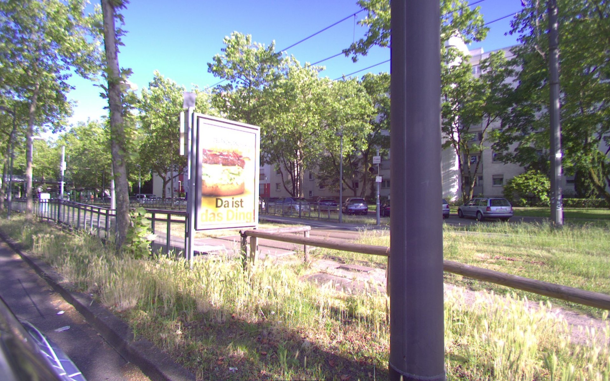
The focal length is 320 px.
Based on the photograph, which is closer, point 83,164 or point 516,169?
point 516,169

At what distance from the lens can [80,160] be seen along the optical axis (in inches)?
1927

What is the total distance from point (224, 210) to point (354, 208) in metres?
20.9

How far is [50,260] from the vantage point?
6.65 meters

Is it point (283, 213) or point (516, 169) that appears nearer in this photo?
point (283, 213)

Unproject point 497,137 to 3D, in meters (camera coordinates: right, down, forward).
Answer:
(19.63, -5.02, 31.50)

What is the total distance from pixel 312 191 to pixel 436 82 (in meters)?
51.8

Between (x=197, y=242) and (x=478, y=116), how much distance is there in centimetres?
2816

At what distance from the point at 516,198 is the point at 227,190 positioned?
40579mm

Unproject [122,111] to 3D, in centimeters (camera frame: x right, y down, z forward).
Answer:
(-308, -131, 549)

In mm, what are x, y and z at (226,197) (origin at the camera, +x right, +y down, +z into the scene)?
(-1342, 149, 5724)

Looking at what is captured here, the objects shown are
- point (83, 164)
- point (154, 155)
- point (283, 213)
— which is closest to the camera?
point (283, 213)

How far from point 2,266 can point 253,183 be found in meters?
5.74

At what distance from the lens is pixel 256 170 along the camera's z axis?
6.25m

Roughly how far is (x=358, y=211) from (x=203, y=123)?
21564mm

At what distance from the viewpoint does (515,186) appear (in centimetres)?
3249

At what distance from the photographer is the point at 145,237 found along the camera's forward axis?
5.29m

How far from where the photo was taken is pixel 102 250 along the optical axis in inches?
300

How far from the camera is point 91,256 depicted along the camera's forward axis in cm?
718

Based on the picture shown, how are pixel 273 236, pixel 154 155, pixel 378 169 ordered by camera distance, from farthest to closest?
pixel 378 169 → pixel 154 155 → pixel 273 236

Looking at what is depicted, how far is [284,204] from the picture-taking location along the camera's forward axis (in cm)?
1923

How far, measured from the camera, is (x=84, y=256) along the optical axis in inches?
284
